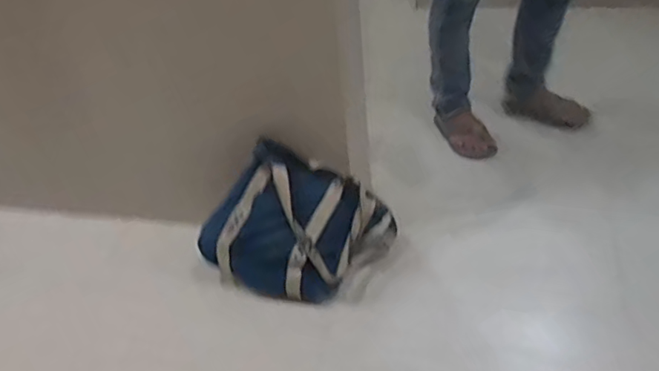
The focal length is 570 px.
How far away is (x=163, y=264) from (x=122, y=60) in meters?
0.521

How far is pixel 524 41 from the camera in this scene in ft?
5.291

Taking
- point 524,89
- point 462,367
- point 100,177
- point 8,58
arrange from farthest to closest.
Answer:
point 524,89, point 100,177, point 8,58, point 462,367

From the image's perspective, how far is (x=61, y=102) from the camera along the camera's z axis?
4.522 ft

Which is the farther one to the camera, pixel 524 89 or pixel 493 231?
pixel 524 89

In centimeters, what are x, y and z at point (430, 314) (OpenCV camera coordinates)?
(21.9, 28.2, 124.4)

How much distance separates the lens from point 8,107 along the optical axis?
4.648ft

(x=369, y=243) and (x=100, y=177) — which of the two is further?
(x=100, y=177)

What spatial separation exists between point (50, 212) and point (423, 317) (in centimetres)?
106.7

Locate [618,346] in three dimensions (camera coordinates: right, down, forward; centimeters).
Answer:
(59.0, 33.0, 116.6)

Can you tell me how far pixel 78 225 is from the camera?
1570 mm

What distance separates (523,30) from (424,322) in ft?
2.861

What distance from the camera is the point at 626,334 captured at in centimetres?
117.9

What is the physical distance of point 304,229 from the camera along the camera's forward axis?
1222mm

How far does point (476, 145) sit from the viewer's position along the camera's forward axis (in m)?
1.663

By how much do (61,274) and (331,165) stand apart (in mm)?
740

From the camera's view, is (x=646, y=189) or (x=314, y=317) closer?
(x=314, y=317)

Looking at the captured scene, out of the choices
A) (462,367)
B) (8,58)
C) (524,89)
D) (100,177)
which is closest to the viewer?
(462,367)

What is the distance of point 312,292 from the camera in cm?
124.8

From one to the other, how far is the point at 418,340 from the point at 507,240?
32.4cm

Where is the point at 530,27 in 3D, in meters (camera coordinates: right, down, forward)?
(0.553, -0.433, 1.569)

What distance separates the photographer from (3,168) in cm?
157.3

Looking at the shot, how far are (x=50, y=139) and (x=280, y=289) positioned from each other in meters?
0.732
